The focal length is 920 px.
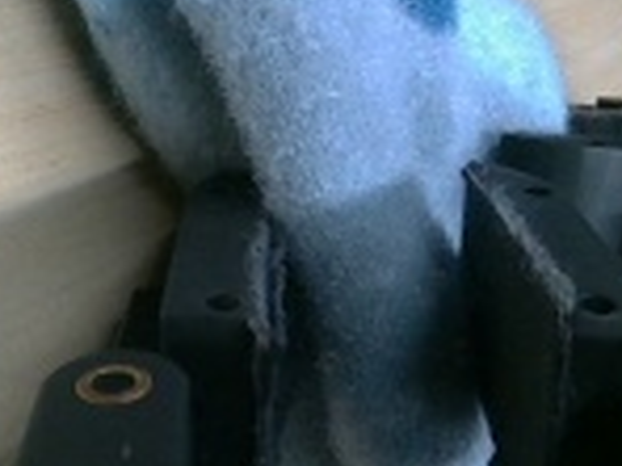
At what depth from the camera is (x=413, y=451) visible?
88mm

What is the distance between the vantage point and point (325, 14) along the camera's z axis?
8.3cm

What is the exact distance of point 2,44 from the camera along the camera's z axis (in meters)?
0.093

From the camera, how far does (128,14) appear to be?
8.3 centimetres

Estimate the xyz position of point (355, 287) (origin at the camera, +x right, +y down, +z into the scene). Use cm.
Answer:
(0.4, 0.5, 8.6)

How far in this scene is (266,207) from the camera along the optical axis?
85 millimetres

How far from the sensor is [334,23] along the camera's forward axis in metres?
0.083

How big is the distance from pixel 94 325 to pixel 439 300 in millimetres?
36

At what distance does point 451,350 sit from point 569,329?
2.6cm

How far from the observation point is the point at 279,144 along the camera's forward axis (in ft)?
0.271

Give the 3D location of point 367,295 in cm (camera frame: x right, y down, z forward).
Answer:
(0.5, 0.6, 8.7)

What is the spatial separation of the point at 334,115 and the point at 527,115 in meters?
0.043

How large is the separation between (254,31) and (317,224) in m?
0.018

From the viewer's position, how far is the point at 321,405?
0.297 feet

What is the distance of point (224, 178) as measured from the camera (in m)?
0.094

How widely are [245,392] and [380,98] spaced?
0.114 feet

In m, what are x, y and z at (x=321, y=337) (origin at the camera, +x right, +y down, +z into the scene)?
(0.001, 0.010, 0.088)

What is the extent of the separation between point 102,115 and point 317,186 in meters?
0.033
